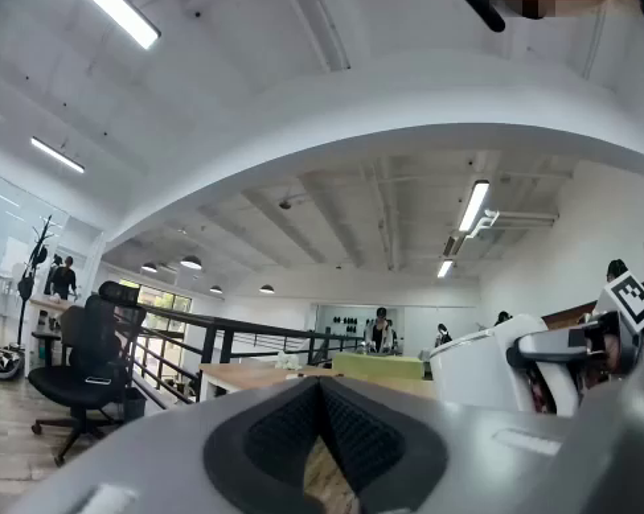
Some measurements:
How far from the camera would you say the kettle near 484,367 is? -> 0.18 m
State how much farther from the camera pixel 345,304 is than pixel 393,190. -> 3.58 m
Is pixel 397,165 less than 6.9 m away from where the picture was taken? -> Yep
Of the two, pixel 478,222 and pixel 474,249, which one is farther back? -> Pixel 474,249
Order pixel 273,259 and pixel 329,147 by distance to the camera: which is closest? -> Pixel 329,147
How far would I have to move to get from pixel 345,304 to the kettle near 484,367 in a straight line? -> 7.04 m
